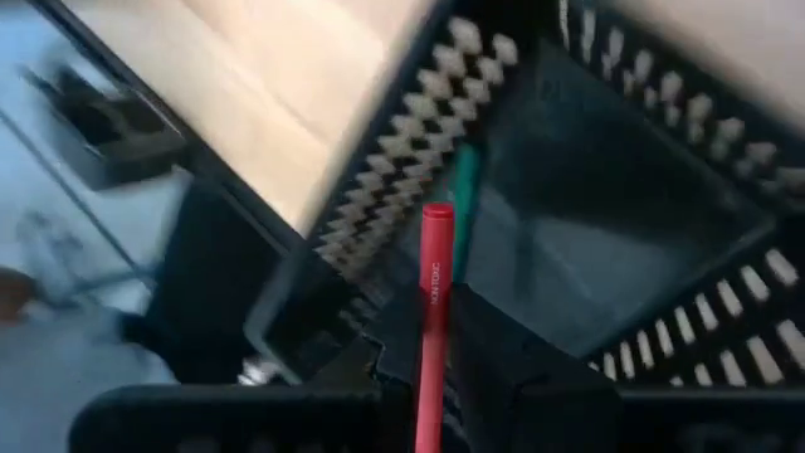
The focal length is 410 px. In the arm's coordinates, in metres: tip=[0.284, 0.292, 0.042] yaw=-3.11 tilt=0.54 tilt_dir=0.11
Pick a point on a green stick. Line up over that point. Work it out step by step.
Green stick: at (466, 189)
Spot straight below the gripper: (500, 231)
Offset right in the picture ≈ -0.013 m
Offset up in the picture ≈ 0.015 m
Picture right, in the arm's axes = (cos(yaw), sin(yaw)) = (cos(-3.11), sin(-3.11)) = (-1.000, -0.032)
Picture up, in the arm's axes = (-sin(yaw), cos(yaw)) = (0.032, -1.000)
Move = offset right × picture right + offset up × picture up = -0.013 × (-1.000, -0.032) + 0.015 × (0.032, -1.000) = (0.013, -0.015) m
Target = tip + move = (0.284, 0.292) + (0.013, -0.015) = (0.297, 0.277) m
Distance to move = √(0.013² + (-0.015)²) = 0.01985 m
Already lined up (within 0.02 m)? 0.01985 < 0.02, so yes
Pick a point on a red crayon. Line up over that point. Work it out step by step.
Red crayon: at (435, 272)
Spot straight below the gripper: (500, 231)
Offset right in the picture ≈ 0.001 m
Offset up in the picture ≈ 0.010 m, ignoring height (the point only appears below the landing spot because of the viewpoint)
Picture right, in the arm's axes = (cos(yaw), sin(yaw)) = (cos(-3.11), sin(-3.11)) = (-1.000, -0.032)
Picture up, in the arm's axes = (-sin(yaw), cos(yaw)) = (0.032, -1.000)
Move = offset right × picture right + offset up × picture up = 0.001 × (-1.000, -0.032) + 0.010 × (0.032, -1.000) = (-0.001, -0.010) m
Target = tip + move = (0.284, 0.292) + (-0.001, -0.010) = (0.283, 0.282) m
Distance to move = √((-0.001)² + (-0.010)²) = 0.010 m
Already lined up (within 0.02 m)? 0.010 < 0.02, so yes
